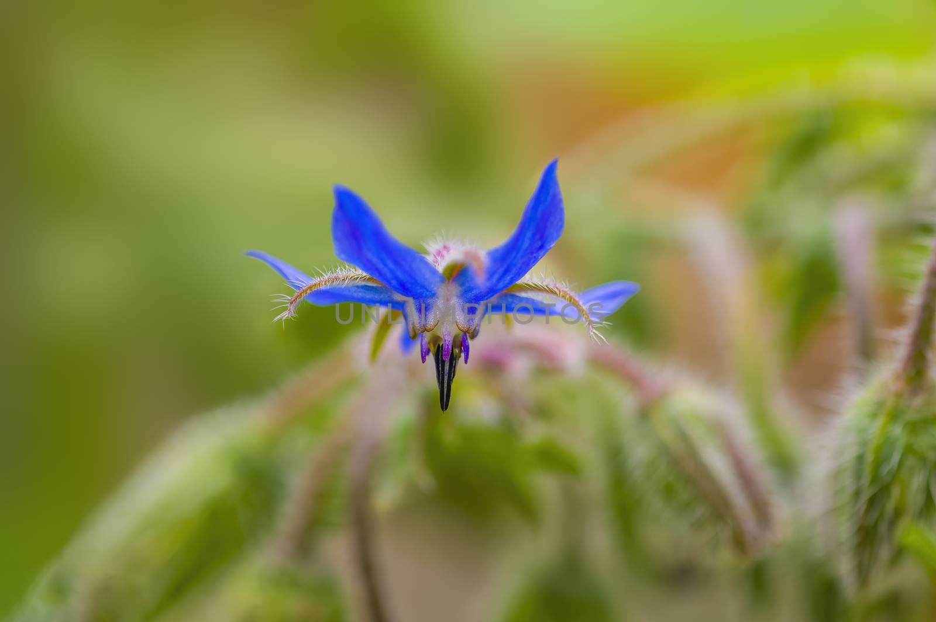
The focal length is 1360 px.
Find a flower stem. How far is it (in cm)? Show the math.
Pixel: (856, 274)
Edges: (851, 203), (866, 370)
Size in the image = sqrt((866 - 851)**2 + (370 - 203)**2) = 168 px
Real size ~ 1.4 cm
Distance = focal length * real size / size in the image = 1360 * 1.4 / 168 = 11.3 cm
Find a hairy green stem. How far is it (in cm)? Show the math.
Pixel: (311, 492)
Edges: (280, 556), (346, 421)
Size in the image = sqrt((346 - 280)**2 + (556 - 421)**2) = 150 px
Real size ~ 1.2 cm
Distance = focal length * real size / size in the image = 1360 * 1.2 / 150 = 10.9 cm
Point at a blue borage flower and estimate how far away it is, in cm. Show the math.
Pixel: (449, 278)
Edges: (247, 253), (637, 287)
Size in the image = sqrt((637 - 247)**2 + (287 - 253)**2) = 391 px
Real size ~ 2.3 cm
Distance = focal length * real size / size in the image = 1360 * 2.3 / 391 = 8.0 cm
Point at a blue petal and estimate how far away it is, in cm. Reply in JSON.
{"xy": [330, 291], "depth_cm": 8.0}
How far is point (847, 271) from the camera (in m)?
0.117
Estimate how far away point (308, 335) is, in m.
0.137
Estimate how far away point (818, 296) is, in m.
0.123
